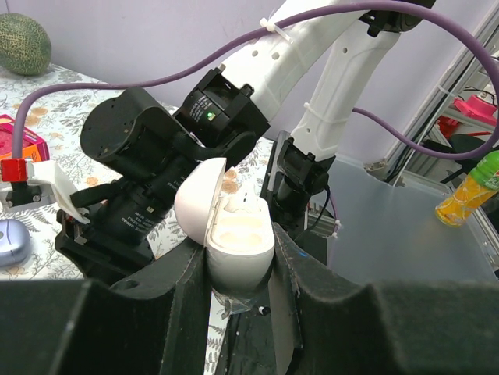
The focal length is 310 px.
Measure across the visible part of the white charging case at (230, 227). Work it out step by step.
True size: about 5.1 cm
Opposite edges: (197, 166), (261, 284)
Size in the image = sqrt((261 - 197)^2 + (284 - 166)^2) = 134 px
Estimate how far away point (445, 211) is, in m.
0.699
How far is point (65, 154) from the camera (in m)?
0.540
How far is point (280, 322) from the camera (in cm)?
8.2
